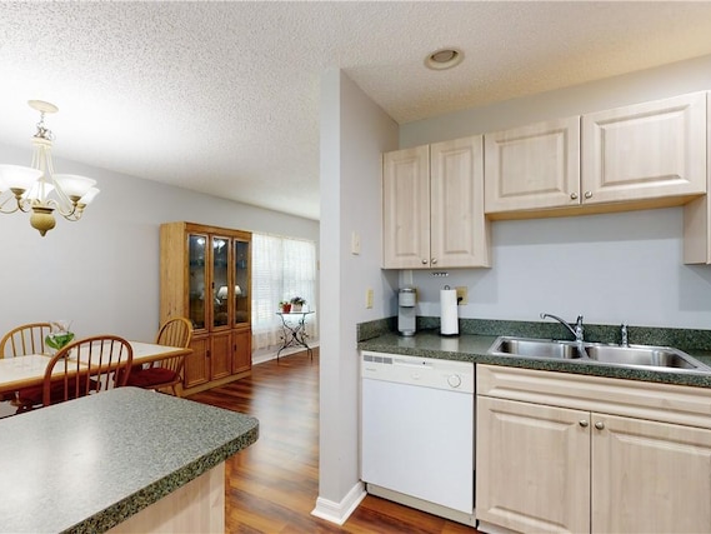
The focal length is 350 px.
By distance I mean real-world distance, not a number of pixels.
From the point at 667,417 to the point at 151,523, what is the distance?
172 centimetres

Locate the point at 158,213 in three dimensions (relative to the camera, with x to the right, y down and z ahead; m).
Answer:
(-2.25, -0.61, 4.13)

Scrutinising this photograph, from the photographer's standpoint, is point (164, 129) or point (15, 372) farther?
point (164, 129)

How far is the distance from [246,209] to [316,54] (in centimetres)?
382

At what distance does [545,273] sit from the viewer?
2115mm

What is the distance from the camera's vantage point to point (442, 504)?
177 cm

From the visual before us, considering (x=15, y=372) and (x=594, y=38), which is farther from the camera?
(x=15, y=372)

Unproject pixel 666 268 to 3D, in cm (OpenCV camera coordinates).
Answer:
(166, 1, 183)

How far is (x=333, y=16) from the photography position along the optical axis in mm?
1511

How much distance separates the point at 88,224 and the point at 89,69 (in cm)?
208

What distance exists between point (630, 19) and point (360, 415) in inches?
91.2

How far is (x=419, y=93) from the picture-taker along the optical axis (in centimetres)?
213

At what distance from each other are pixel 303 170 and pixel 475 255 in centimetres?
226

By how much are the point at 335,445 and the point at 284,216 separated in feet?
15.4

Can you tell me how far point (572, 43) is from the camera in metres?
1.66

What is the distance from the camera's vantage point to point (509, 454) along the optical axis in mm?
1611

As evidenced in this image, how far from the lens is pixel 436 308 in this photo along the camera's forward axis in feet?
7.94

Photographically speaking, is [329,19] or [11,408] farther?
[11,408]

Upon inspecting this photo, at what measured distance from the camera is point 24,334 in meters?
3.02

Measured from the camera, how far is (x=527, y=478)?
62.0 inches

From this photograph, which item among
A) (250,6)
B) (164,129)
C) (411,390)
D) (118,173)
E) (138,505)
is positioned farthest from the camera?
(118,173)

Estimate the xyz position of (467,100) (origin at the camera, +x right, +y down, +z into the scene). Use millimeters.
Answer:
(716, -1054, 2218)

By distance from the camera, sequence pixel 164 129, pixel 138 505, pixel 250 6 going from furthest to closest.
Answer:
1. pixel 164 129
2. pixel 250 6
3. pixel 138 505
